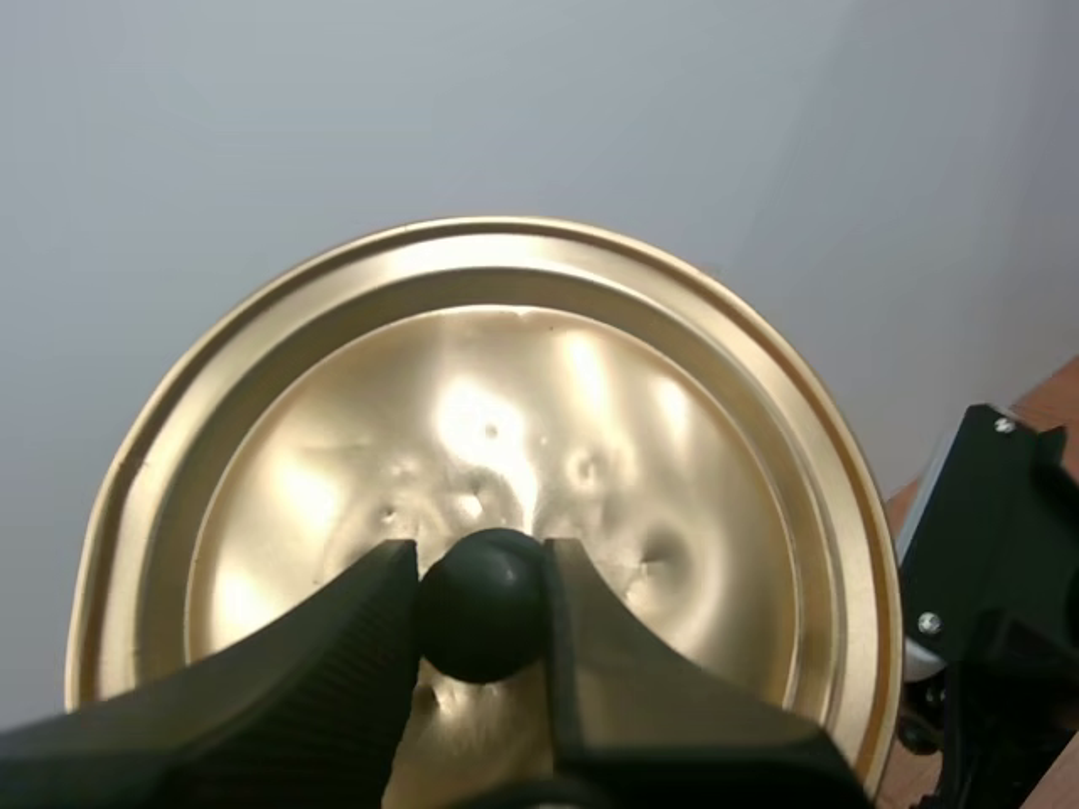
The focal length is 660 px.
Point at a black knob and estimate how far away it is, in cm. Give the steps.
Location: (484, 607)
Edge pixels: (482, 531), (482, 683)
Span in the image = 683 - 531 = 152 px
Physical span ≈ 2.7 cm
Distance = focal length · physical span / span in the image = 660 · 2.7 / 152 = 11.7 cm
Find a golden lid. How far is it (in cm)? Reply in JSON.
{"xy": [508, 407], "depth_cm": 15.1}
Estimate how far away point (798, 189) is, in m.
0.461
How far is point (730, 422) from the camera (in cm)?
14.8
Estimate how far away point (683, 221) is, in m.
0.434
